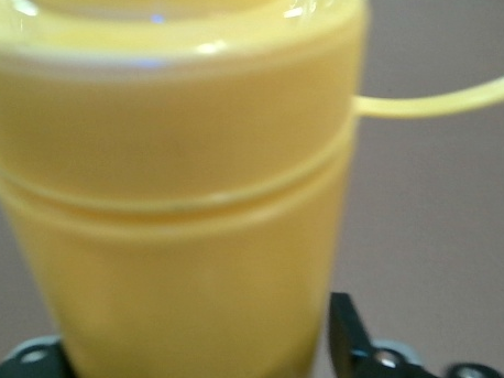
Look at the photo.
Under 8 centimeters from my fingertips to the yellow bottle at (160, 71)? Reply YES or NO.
NO
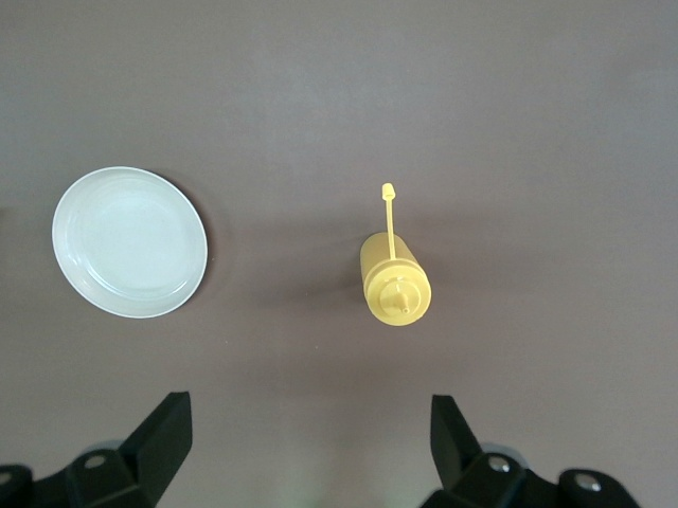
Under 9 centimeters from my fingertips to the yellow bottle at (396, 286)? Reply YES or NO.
NO
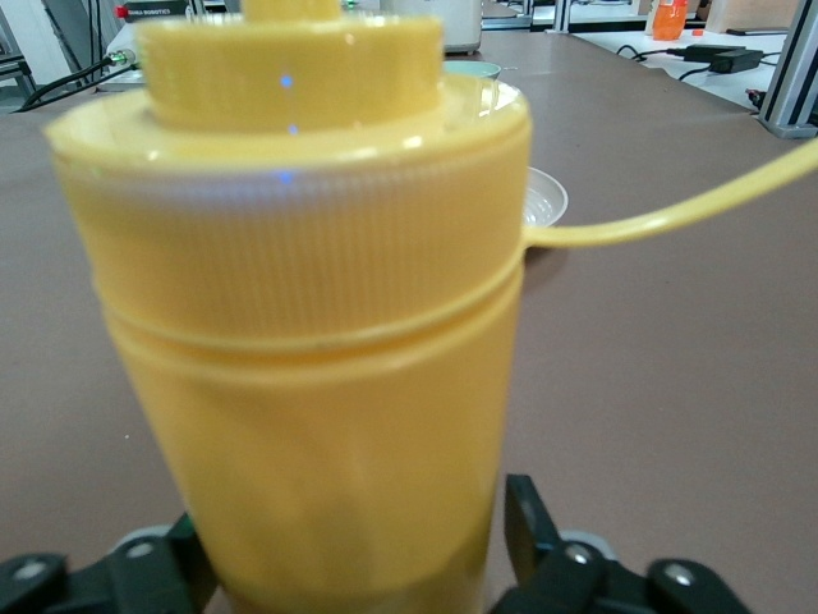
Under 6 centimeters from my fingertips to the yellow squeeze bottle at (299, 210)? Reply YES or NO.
NO
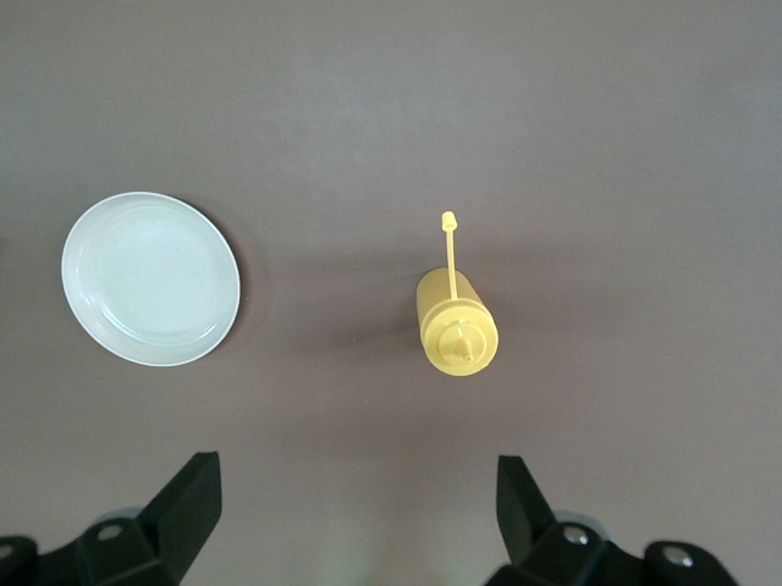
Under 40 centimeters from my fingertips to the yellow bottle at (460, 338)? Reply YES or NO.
YES
